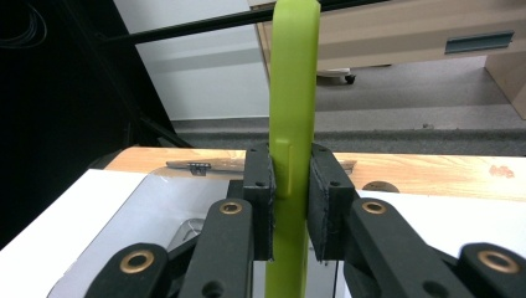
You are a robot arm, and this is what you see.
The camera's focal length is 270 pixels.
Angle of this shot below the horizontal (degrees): 34
